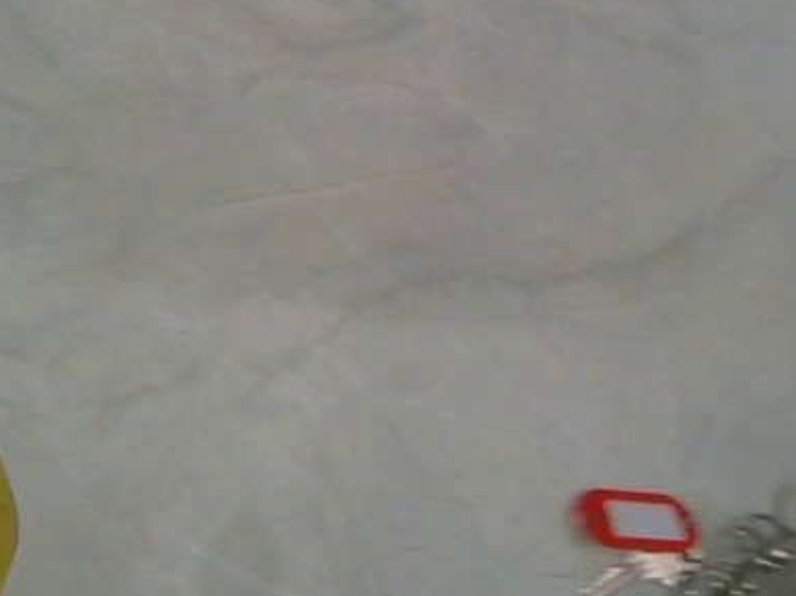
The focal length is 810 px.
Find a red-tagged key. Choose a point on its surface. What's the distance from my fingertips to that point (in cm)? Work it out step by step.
Where the fingertips would meet: at (417, 491), depth ≈ 9.3 cm
Red-tagged key: at (624, 520), depth ≈ 29.2 cm
Ahead = object depth − fingertip depth = 29.2 − 9.3 = 19.9 cm
Right of the fingertips ≈ 7.7 cm
Down from the fingertips ≈ 8.7 cm
Distance = √(ahead² + right² + down²) = √(19.9² + 7.7² + 8.7²) = 23.0 cm
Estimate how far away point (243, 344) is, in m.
0.276
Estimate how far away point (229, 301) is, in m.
0.280
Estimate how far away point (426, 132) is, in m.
0.332
